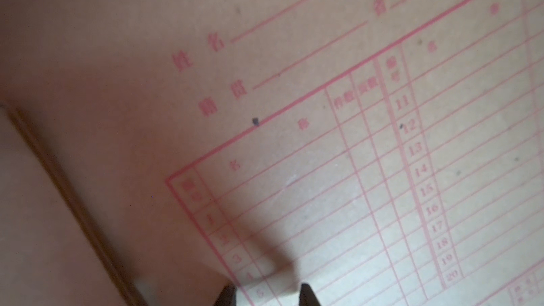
| distance from fingertips to the bag @ (322, 145) | 6 cm |
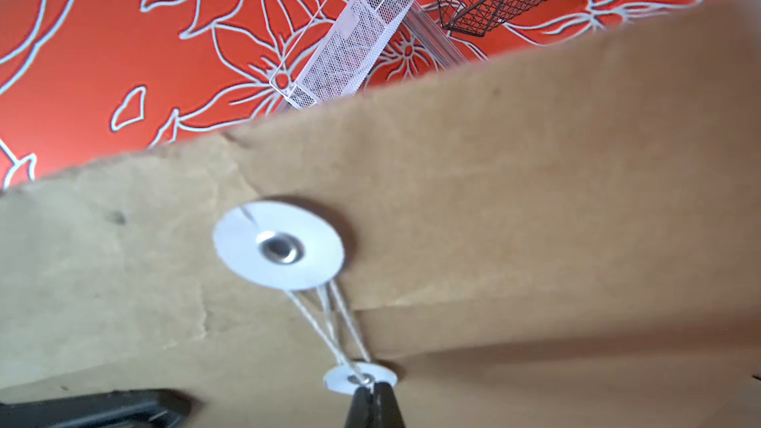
| distance from fingertips to the small white paper disc @ (338, 380) | 3 cm |
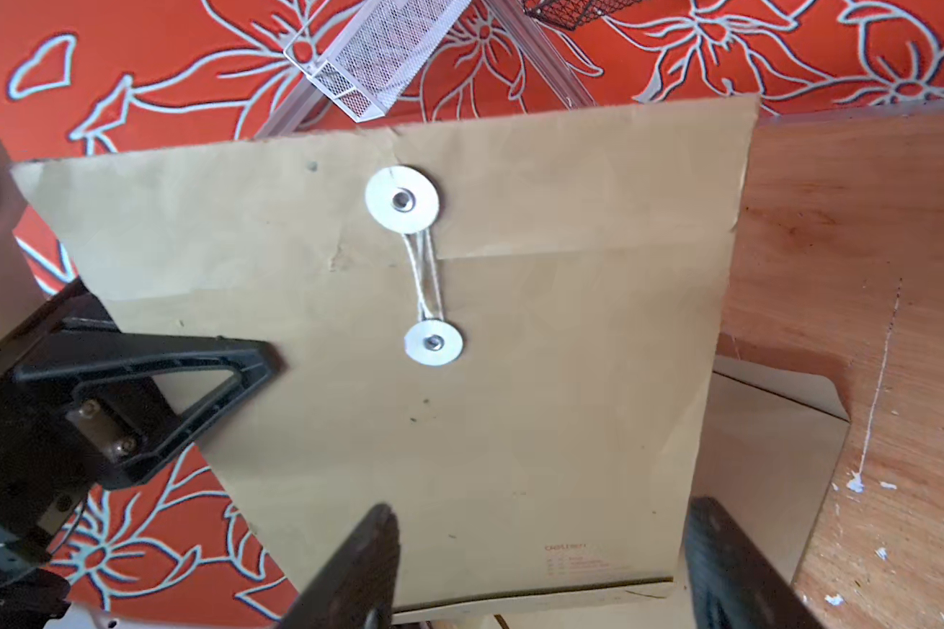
| distance from fingertips to the file bag @ (540, 367) | 12 cm |
